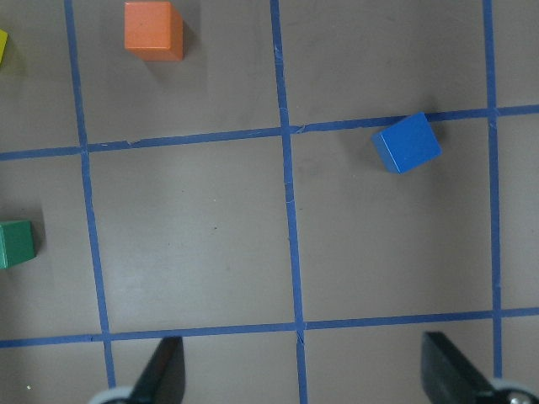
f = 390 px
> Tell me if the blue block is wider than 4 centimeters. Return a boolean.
true
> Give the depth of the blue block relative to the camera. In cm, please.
around 40.4 centimeters
